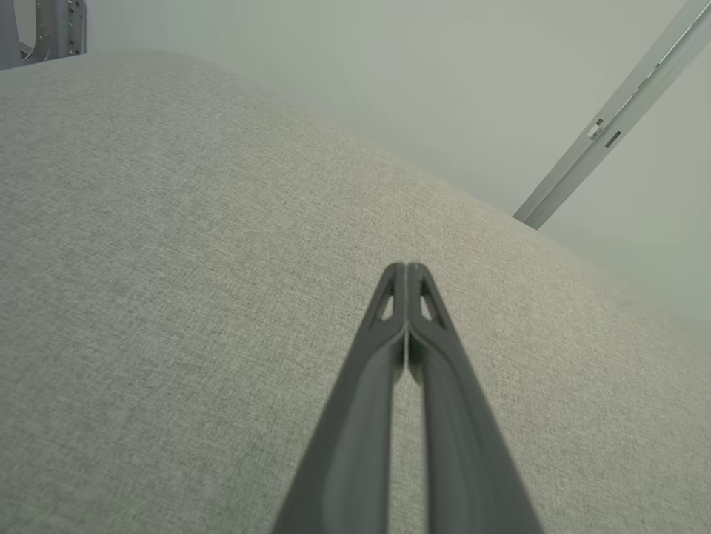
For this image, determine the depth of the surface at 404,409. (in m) 0.193 m
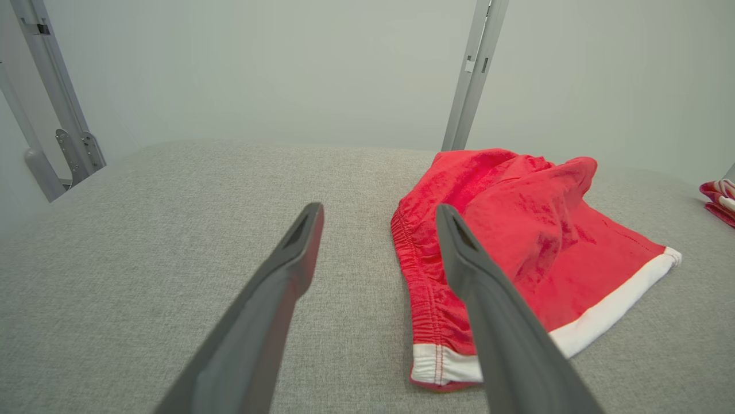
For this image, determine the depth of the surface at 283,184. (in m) 0.335 m
